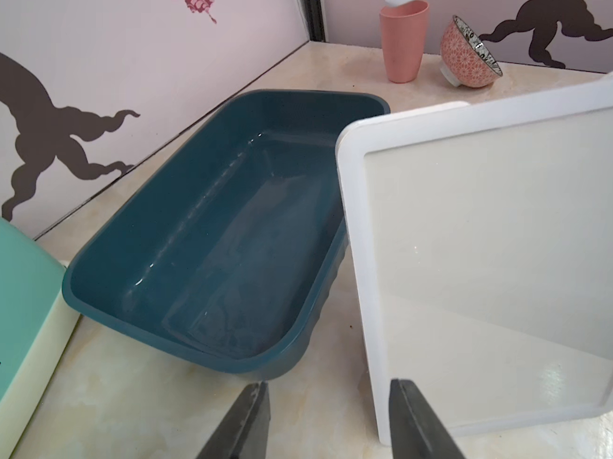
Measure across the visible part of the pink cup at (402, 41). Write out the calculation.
Actual size ≈ 7.2 cm
Edges: (381, 41), (424, 41)
Size in the image = 424 - 381 = 43 px
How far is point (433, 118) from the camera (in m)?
0.115
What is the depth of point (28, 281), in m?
0.292
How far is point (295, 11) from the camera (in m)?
0.759
